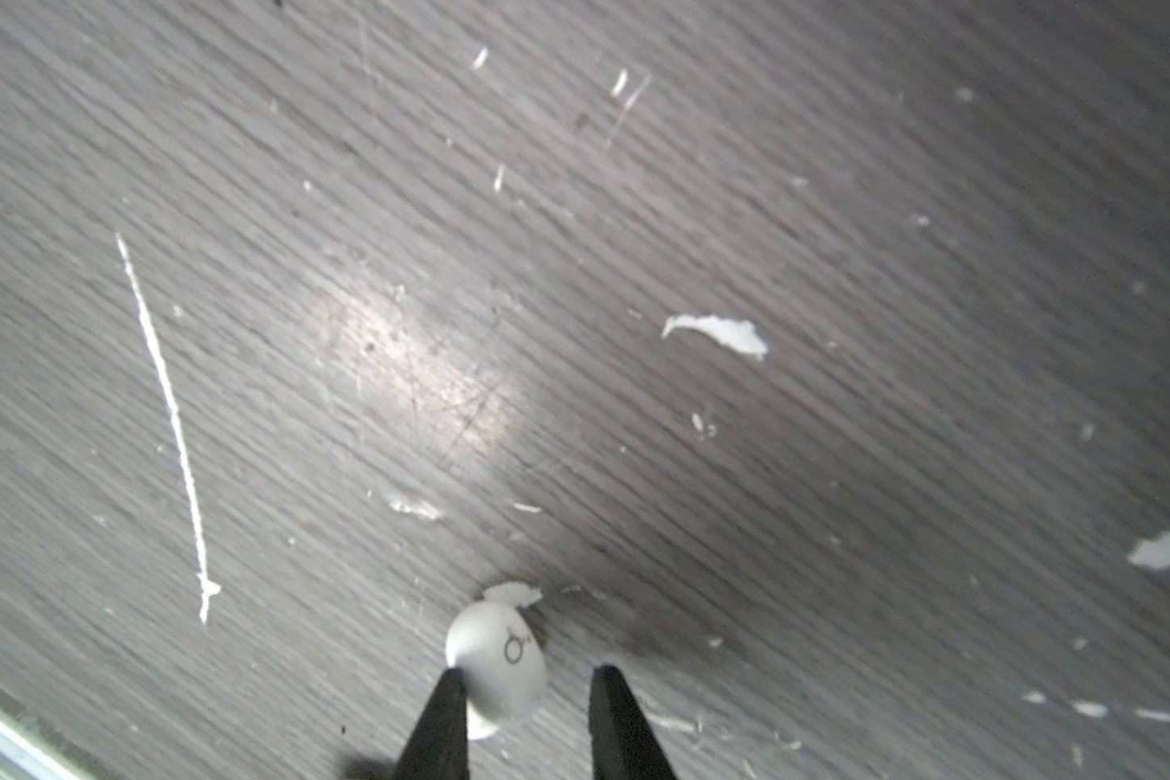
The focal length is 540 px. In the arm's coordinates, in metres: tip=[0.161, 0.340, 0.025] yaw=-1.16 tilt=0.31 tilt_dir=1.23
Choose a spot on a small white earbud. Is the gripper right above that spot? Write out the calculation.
Small white earbud: at (490, 643)
Where the gripper would land: (527, 692)
Offset right in the picture ≈ -0.008 m
Offset up in the picture ≈ 0.008 m
Picture right, in the arm's axes = (cos(yaw), sin(yaw)) = (cos(-1.16), sin(-1.16)) = (0.399, -0.917)
Picture up, in the arm's axes = (-sin(yaw), cos(yaw)) = (0.917, 0.399)
Move = offset right × picture right + offset up × picture up = -0.008 × (0.399, -0.917) + 0.008 × (0.917, 0.399) = (0.004, 0.011) m
Target = tip + move = (0.161, 0.340) + (0.004, 0.011) = (0.165, 0.351) m
Length of the move = √(0.004² + 0.011²) = 0.012 m
Lined up (within 0.02 m)? 0.012 < 0.02, so yes
